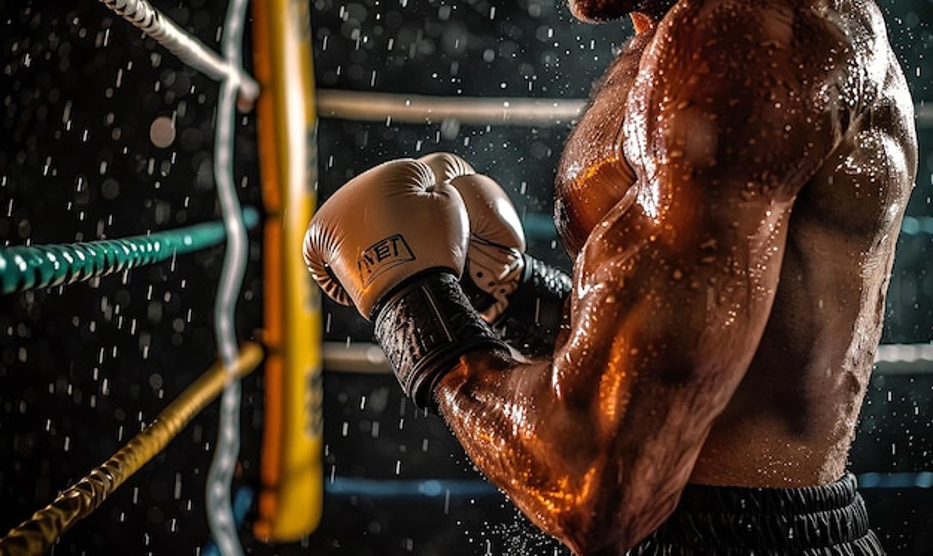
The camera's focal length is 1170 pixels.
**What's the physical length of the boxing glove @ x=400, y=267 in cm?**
26 centimetres.

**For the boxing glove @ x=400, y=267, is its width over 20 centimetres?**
No.

